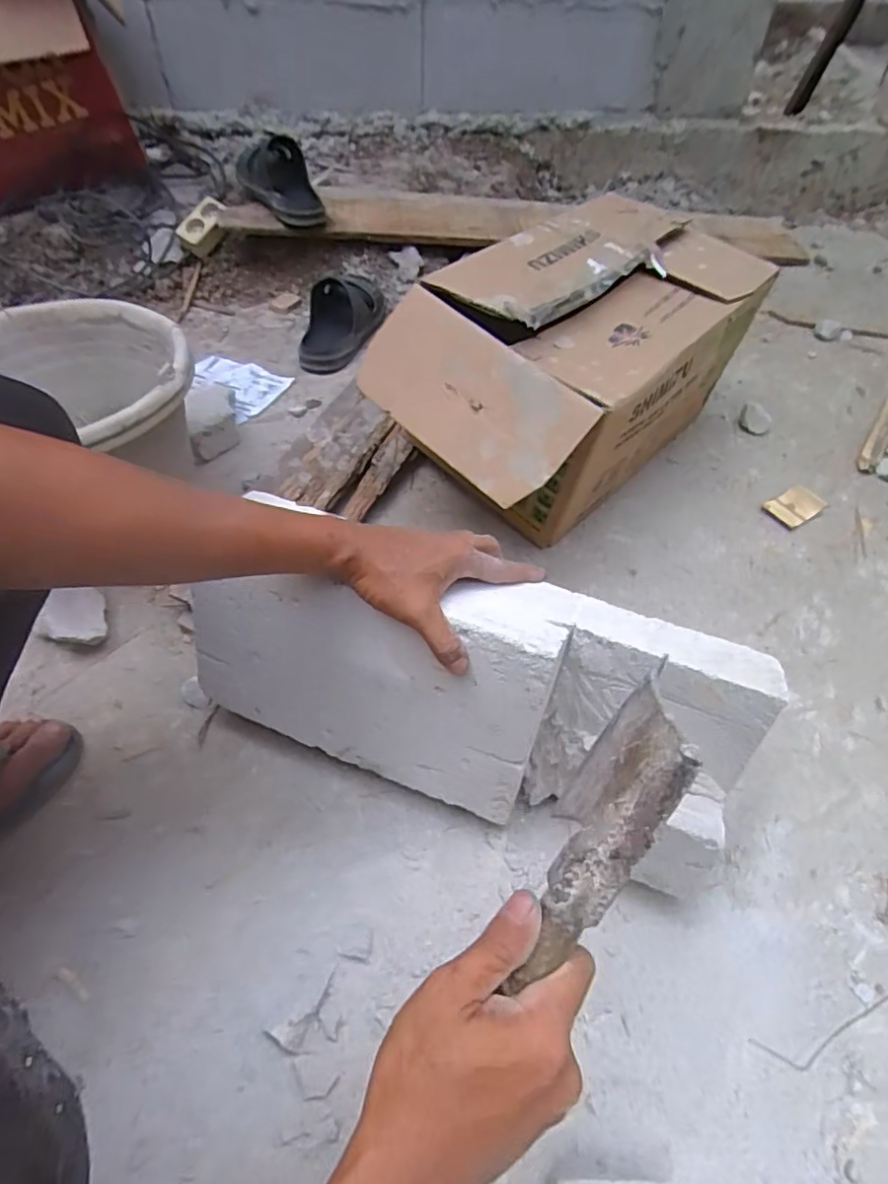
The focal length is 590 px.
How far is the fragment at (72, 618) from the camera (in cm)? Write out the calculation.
Edges: (35, 626), (108, 626)
Physical size ≈ 8.1 cm
Size in the image = 108 - 35 = 73 px
Depth = focal length * physical size / size in the image = 590 * 8.1 / 73 = 65.5 cm
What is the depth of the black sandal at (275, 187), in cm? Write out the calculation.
Edges: (266, 136), (304, 229)
Physical size ≈ 19.3 cm
Size in the image = sqrt((304 - 266)^2 + (229 - 136)^2) = 100 px
Depth = focal length * physical size / size in the image = 590 * 19.3 / 100 = 113.9 cm
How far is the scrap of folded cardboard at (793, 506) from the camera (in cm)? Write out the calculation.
Edges: (773, 520), (816, 494)
Physical size ≈ 7.1 cm
Size in the image = sqrt((816 - 773)^2 + (520 - 494)^2) = 50 px
Depth = focal length * physical size / size in the image = 590 * 7.1 / 50 = 83.8 cm
